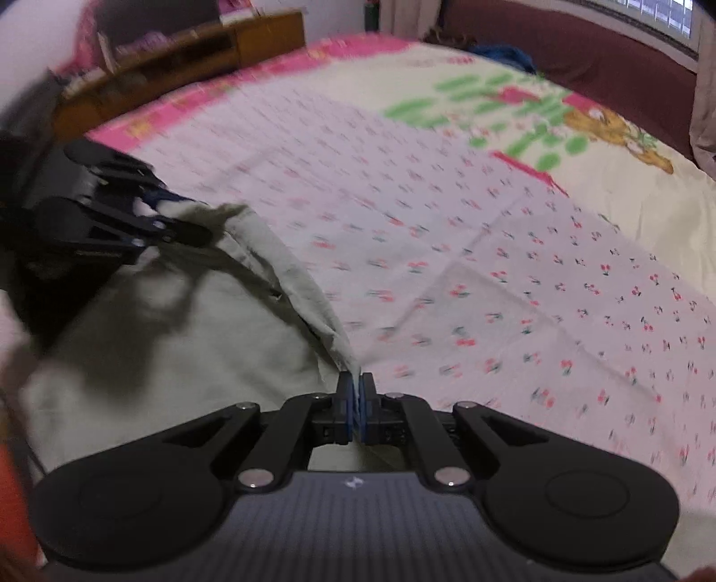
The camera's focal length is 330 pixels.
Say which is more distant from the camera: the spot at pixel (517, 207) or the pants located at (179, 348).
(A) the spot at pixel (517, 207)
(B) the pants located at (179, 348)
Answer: A
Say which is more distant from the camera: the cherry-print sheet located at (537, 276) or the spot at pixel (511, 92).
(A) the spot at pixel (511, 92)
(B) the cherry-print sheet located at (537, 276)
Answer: A
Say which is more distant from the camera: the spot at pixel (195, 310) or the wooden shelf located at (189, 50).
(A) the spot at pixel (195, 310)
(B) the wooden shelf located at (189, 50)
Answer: B
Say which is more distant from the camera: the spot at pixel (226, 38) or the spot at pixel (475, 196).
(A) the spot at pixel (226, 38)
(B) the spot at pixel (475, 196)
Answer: A
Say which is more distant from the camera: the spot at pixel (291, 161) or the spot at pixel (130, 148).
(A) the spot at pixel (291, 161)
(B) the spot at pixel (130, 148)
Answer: B
